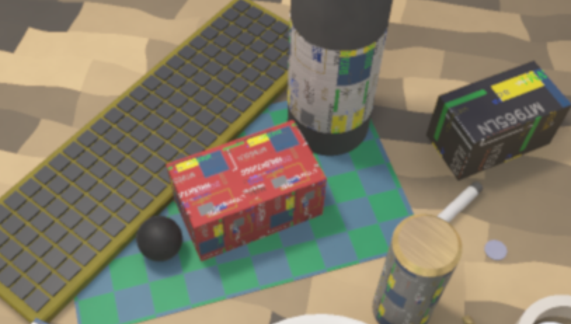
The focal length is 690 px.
Can you tell if the bottle located at (340,7) is more than 30 cm away from the camera? (yes/no)
yes
From the camera, how far is the keyboard located at (125,163)?
about 69.0 cm
Which is the closer of the two, the surface at (411,23) or the surface at (383,0)?
the surface at (383,0)
